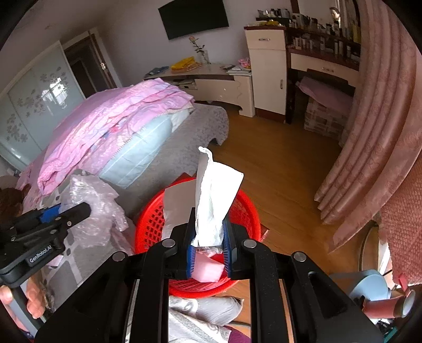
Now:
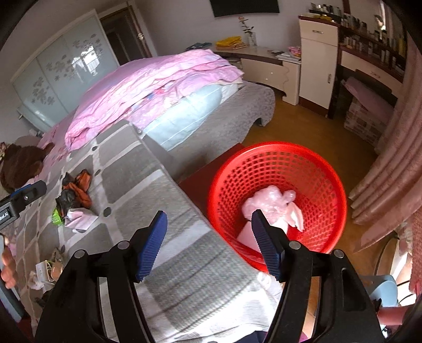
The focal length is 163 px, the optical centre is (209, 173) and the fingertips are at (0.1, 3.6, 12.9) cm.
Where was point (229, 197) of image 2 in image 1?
[159, 232]
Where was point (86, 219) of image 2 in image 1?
[56, 258]
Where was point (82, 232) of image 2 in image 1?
[55, 268]
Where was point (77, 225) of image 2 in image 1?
[51, 262]
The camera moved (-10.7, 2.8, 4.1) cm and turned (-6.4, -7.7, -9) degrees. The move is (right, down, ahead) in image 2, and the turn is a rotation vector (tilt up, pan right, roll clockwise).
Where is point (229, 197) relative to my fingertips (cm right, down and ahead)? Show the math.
In image 1: (159, 232)
Lens distortion: too large to triangulate
Estimated depth ≈ 28.5 cm
Right of the camera = (x - centre x) * depth / focal length = (229 - 209) * 28.5 / 163 = 3.5 cm
Down from the camera = (y - centre y) * depth / focal length = (197 - 173) * 28.5 / 163 = 4.2 cm
From the fingertips = (right, down, depth) - fingertips = (3.5, 4.2, 28.5) - (0.1, 3.6, 12.9) = (3.4, 0.6, 15.6) cm
Would the fingertips close on that exact spot? no
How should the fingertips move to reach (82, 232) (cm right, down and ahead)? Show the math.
In image 1: (55, 268)
Lens distortion: too large to triangulate
Estimated depth ≈ 18.1 cm
Right of the camera ≈ -19.5 cm
Down from the camera ≈ 9.1 cm
From the fingertips = (right, down, depth) - fingertips = (-19.5, 9.1, 18.1) - (0.1, 3.6, 12.9) = (-19.6, 5.5, 5.2) cm
Would the fingertips close on that exact spot? no
